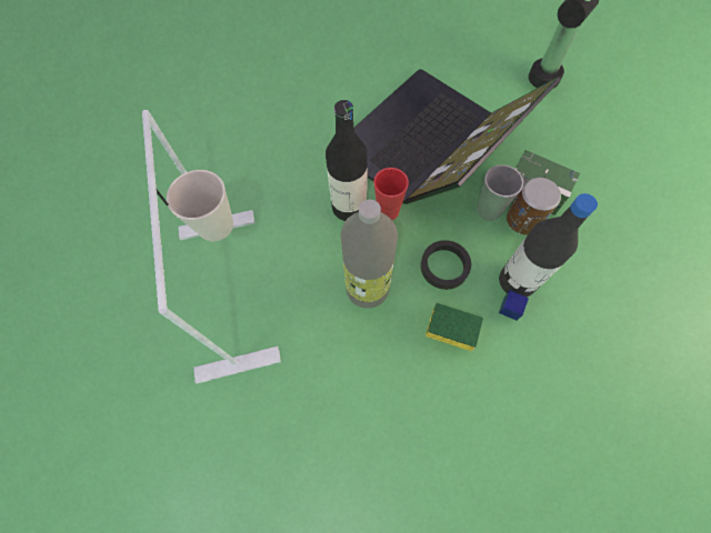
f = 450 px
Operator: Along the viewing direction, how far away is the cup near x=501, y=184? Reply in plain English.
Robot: The distance from the camera to the cup near x=501, y=184 is 36.2 inches.
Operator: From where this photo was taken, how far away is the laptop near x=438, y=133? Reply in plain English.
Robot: Seen from the camera, the laptop near x=438, y=133 lies at a depth of 40.6 inches.
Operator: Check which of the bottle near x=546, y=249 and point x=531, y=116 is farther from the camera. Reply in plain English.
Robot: Of the bottle near x=546, y=249 and point x=531, y=116, the one farther from the camera is point x=531, y=116.
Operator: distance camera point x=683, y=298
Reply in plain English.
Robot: From the look of it, point x=683, y=298 is 34.7 inches from the camera.
